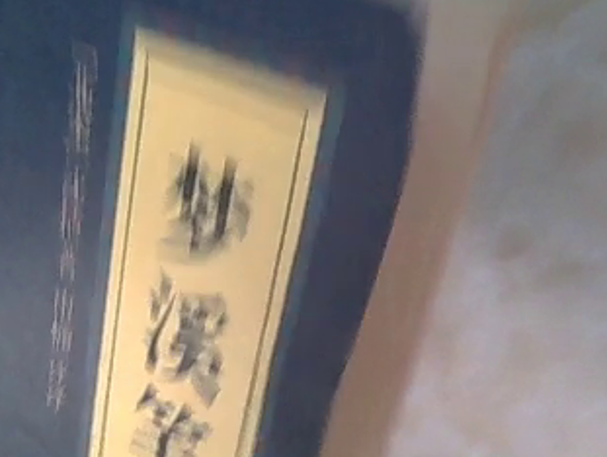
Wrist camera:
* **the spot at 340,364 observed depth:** 103 millimeters
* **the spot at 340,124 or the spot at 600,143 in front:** the spot at 340,124
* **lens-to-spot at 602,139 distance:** 284 millimeters
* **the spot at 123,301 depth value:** 117 millimeters
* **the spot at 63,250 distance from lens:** 122 millimeters
